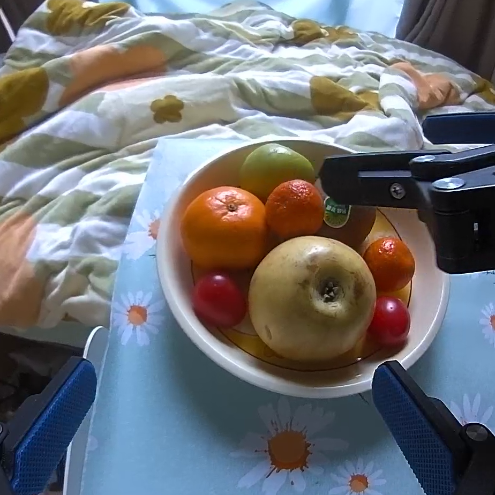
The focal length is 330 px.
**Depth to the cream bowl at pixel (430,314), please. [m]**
about 0.184 m

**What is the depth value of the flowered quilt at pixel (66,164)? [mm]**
about 552 mm

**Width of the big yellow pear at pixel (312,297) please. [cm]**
about 6.8 cm

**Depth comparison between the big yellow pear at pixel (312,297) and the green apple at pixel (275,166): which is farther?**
the green apple

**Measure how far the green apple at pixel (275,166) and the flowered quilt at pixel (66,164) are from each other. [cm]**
about 50.1 cm

